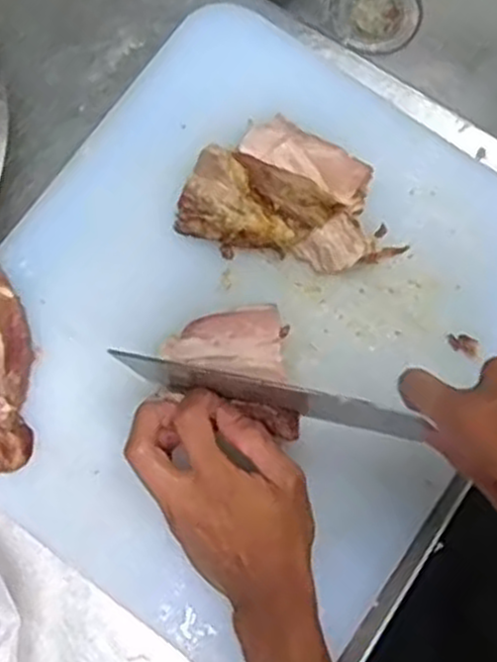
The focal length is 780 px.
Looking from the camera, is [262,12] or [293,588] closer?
[293,588]

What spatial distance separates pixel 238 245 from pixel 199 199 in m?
0.04

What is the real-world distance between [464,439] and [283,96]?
12.42 inches

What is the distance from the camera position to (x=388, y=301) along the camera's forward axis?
1.796 feet

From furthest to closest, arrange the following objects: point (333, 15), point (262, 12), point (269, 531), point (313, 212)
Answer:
point (333, 15) > point (262, 12) > point (313, 212) > point (269, 531)

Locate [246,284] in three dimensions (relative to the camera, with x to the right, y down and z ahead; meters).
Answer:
(-0.002, -0.034, 0.548)

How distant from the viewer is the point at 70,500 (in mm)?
519

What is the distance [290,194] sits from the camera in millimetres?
519

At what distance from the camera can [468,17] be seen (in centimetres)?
99.3

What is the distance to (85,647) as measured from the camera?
0.54m

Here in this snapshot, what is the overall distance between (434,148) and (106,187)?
242mm

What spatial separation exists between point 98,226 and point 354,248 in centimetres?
18.5

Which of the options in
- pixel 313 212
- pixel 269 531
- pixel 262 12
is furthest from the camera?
pixel 262 12

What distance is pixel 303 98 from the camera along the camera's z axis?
0.57 m

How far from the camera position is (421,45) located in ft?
3.26

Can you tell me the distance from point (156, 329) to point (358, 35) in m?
0.64

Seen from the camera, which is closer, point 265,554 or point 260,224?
point 265,554

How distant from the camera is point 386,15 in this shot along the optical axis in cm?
99.9

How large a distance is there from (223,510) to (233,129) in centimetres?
27.8

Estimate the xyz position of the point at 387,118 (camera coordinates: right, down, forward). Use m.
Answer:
(0.103, -0.159, 0.569)

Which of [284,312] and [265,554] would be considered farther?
[284,312]

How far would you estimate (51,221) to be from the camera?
1.829 ft

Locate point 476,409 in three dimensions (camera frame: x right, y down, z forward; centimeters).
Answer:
(10.3, 3.5, 35.7)
